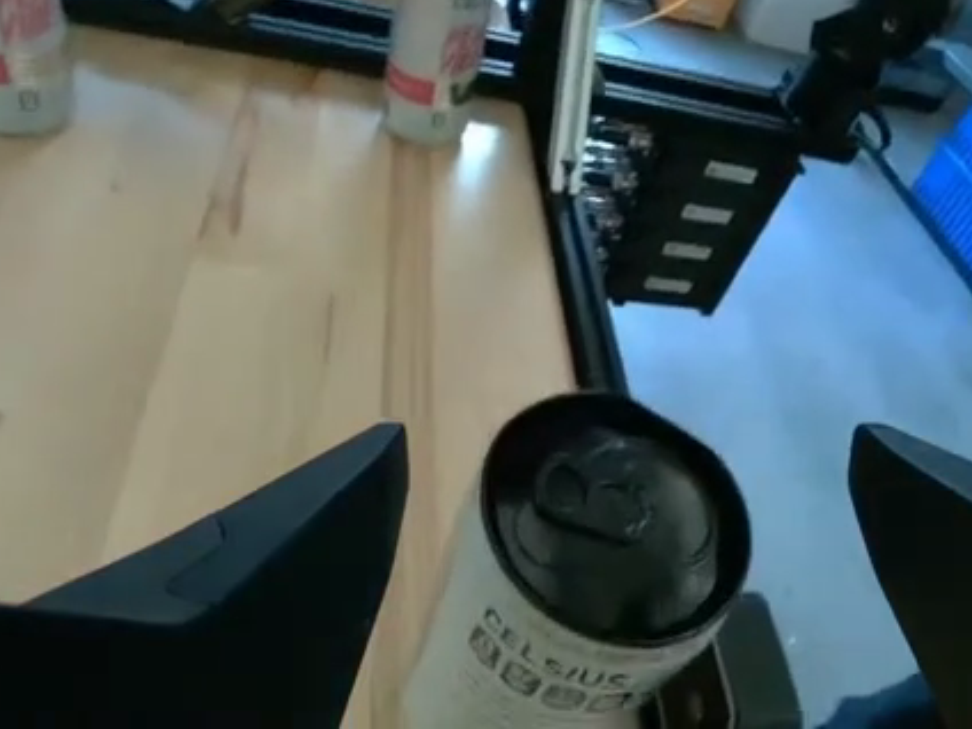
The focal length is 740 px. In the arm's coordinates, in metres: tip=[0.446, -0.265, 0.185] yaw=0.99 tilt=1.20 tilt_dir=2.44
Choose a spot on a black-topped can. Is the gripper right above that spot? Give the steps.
Black-topped can: at (599, 567)
Where the gripper would land: (560, 562)
Offset right in the image ~ 0.007 m
Offset up in the image ~ 0.000 m
Image right, in the arm's axes = (cos(yaw), sin(yaw)) = (cos(0.99), sin(0.99)) = (0.549, 0.836)
Image up, in the arm's axes = (-sin(yaw), cos(yaw)) = (-0.836, 0.549)
Move = offset right * image right + offset up * image up = 0.007 * (0.549, 0.836) + 0.000 * (-0.836, 0.549) = (0.004, 0.006) m
New position = tip + move = (0.446, -0.265) + (0.004, 0.006) = (0.450, -0.259) m
Distance to move = sqrt(0.004**2 + 0.006**2) = 0.007 m
Lined up (within 0.02 m)? 0.007 < 0.02, so yes
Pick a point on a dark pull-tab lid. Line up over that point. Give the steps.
Dark pull-tab lid: at (613, 507)
Where the gripper would land: (560, 562)
Offset right in the image ~ 0.010 m
Offset up in the image ~ 0.012 m
Image right, in the arm's axes = (cos(yaw), sin(yaw)) = (cos(0.99), sin(0.99)) = (0.549, 0.836)
Image up, in the arm's axes = (-sin(yaw), cos(yaw)) = (-0.836, 0.549)
Move = offset right * image right + offset up * image up = 0.010 * (0.549, 0.836) + 0.012 * (-0.836, 0.549) = (-0.005, 0.015) m
New position = tip + move = (0.446, -0.265) + (-0.005, 0.015) = (0.441, -0.250) m
Distance to move = sqrt((-0.005)**2 + 0.015**2) = 0.016 m
Lined up to begin with (within 0.02 m)? 0.016 < 0.02, so yes
